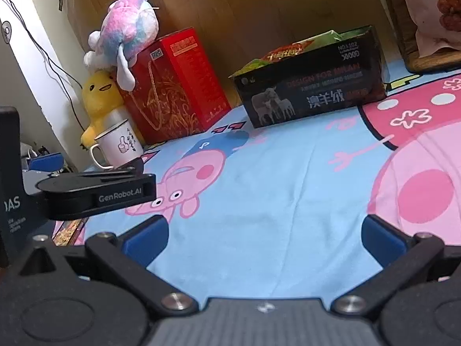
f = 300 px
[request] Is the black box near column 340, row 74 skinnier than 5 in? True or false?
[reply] True.
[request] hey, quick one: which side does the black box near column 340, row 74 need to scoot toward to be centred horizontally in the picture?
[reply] Left.
